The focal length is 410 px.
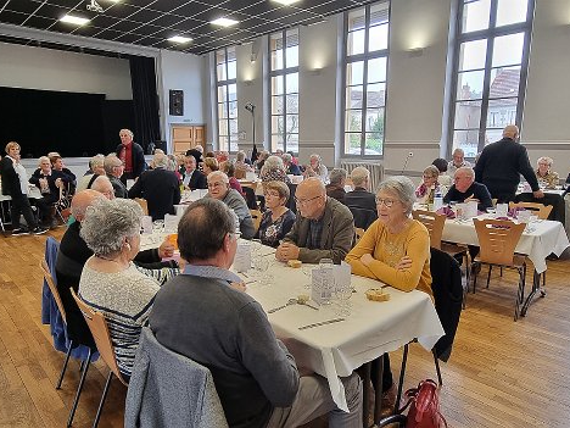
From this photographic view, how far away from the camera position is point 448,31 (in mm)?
8003

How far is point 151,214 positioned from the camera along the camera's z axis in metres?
5.05

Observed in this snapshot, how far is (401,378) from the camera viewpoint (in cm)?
241

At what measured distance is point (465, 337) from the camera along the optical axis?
3228 mm

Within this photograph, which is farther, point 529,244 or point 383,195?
point 529,244

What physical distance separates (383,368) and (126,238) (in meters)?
1.40

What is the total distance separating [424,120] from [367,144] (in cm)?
175

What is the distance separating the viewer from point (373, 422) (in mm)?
2139

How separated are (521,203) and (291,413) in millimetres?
4265

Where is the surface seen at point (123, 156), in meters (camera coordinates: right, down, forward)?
(-2.86, -1.02, 7.36)

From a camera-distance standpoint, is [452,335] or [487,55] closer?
[452,335]

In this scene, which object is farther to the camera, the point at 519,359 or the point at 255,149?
the point at 255,149

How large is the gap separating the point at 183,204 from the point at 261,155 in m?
4.27

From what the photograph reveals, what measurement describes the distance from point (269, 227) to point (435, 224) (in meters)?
1.61

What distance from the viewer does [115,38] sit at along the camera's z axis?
11572 millimetres

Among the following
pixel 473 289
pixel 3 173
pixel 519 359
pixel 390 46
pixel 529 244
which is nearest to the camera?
pixel 519 359

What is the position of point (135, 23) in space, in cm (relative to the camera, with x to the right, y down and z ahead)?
(-360, -460, 1003)

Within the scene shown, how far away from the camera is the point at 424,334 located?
2038mm

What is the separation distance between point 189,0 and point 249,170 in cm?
366

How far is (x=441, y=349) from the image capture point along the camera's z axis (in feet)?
8.04

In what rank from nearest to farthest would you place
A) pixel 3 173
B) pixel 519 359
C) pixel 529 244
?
1. pixel 519 359
2. pixel 529 244
3. pixel 3 173

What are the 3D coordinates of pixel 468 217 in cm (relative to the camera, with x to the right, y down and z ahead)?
(188, 4, 417)

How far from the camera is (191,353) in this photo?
127 cm
